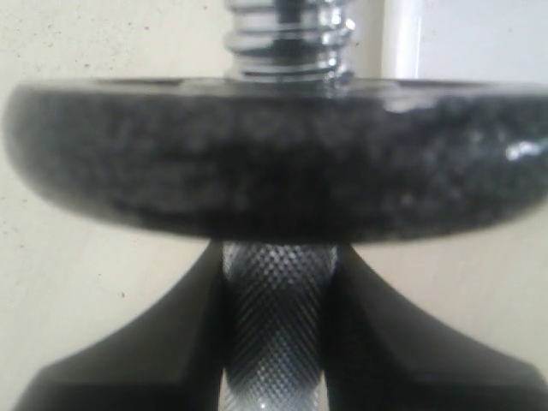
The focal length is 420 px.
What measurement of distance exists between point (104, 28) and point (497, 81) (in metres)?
0.181

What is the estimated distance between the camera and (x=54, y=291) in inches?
7.58

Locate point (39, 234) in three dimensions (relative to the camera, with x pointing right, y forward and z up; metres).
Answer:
(-0.105, 0.193, -0.022)

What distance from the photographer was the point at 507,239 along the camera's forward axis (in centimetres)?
20.4

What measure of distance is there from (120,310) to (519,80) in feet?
0.708

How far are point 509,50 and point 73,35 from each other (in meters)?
0.203

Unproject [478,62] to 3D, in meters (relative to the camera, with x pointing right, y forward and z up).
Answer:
(0.098, 0.202, 0.059)

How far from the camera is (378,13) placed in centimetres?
19.9

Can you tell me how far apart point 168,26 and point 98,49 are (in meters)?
0.033

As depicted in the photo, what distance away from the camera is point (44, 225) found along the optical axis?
0.193m

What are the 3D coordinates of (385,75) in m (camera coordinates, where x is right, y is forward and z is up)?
(0.053, 0.199, 0.052)

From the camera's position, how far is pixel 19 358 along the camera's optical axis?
0.191 m

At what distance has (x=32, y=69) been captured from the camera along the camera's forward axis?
19.4 centimetres

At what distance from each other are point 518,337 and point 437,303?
4.3 centimetres

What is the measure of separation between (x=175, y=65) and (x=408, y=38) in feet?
0.360

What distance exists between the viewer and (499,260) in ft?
0.668

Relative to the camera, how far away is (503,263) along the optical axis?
0.204 meters

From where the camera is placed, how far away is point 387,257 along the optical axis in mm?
203
